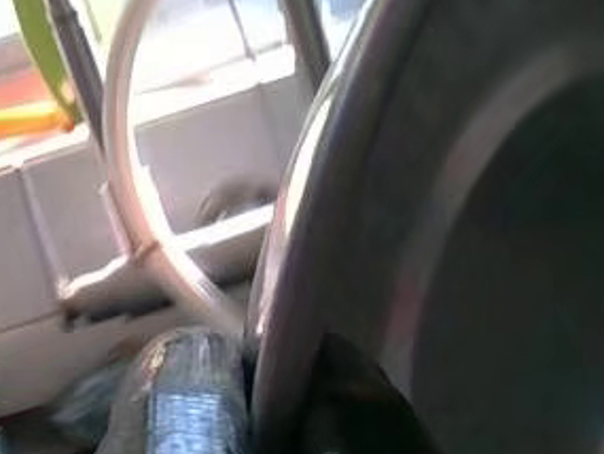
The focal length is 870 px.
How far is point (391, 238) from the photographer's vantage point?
0.122 m

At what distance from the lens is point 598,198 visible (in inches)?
6.03

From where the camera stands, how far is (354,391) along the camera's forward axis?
7.5 centimetres

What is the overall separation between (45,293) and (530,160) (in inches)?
12.55

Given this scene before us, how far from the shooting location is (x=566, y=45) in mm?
138

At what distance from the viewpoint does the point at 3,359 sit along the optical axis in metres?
0.418

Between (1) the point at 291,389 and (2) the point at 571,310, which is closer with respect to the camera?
(1) the point at 291,389

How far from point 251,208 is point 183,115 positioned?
5.6 cm

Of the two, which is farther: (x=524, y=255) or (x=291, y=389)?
(x=524, y=255)

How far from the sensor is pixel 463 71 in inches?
4.82

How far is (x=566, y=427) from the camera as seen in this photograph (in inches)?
6.45

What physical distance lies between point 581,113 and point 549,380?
1.86 inches

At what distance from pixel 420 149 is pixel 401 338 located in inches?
1.09

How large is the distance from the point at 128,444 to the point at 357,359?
0.024 m

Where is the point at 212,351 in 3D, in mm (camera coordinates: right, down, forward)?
(-8, 11, 77)

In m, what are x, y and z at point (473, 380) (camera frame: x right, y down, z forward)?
(0.027, 0.025, 0.141)

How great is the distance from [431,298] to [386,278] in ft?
0.037

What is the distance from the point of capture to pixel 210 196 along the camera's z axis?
418 mm

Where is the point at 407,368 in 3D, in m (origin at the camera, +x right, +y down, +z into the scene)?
(0.015, 0.021, 0.129)

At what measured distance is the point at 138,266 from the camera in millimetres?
376
